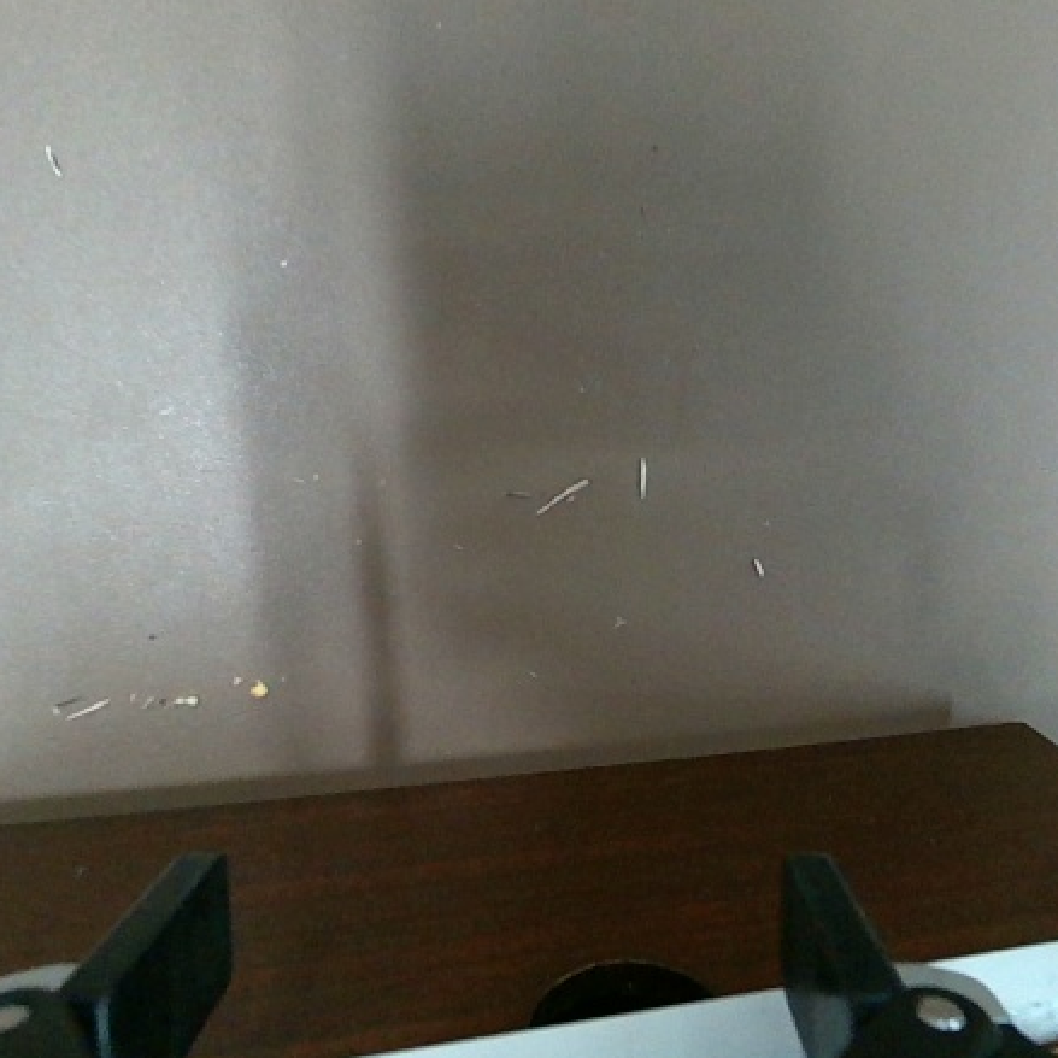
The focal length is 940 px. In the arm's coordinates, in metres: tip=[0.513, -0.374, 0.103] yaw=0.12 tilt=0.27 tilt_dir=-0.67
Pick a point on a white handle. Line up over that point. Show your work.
White handle: pixel (748, 1032)
Where the gripper would land: (451, 638)
Offset right in the picture: about 0.035 m
Offset up in the picture: about -0.015 m
Picture right, in the arm's axes = (cos(yaw), sin(yaw)) = (cos(0.12), sin(0.12)) = (0.993, 0.120)
Picture up, in the arm's axes = (-sin(yaw), cos(yaw)) = (-0.120, 0.993)
Move = offset right * picture right + offset up * picture up = 0.035 * (0.993, 0.120) + (-0.015) * (-0.120, 0.993) = (0.037, -0.011) m
New position = tip + move = (0.513, -0.374) + (0.037, -0.011) = (0.550, -0.385) m
Length of the move = sqrt(0.037^2 + (-0.011)^2) = 0.039 m
Lined up already (within 0.02 m)? 0.039 >= 0.02, so no
